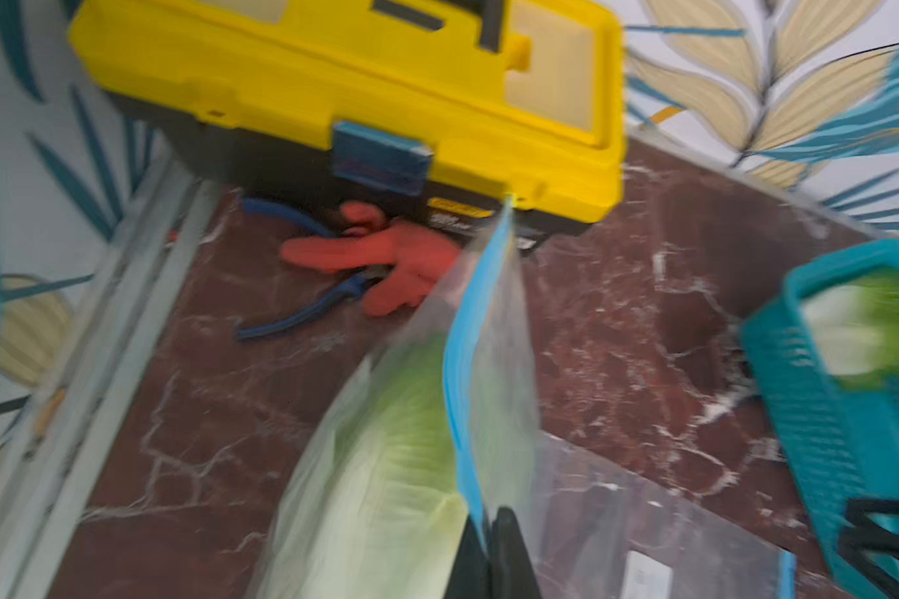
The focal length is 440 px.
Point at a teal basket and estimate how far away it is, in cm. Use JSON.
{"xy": [896, 443], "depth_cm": 55.7}
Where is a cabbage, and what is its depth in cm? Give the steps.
Pixel: (870, 321)
Endpoints: (854, 280), (894, 374)
Span in the image = sqrt((894 - 854)^2 + (374 - 280)^2) = 102 px
Actual span ≈ 11.3 cm
Distance = focal length * actual span / span in the image = 440 * 11.3 / 102 = 48.7 cm
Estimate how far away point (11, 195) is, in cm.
28.5
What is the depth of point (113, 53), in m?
0.247
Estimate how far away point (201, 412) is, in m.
0.344
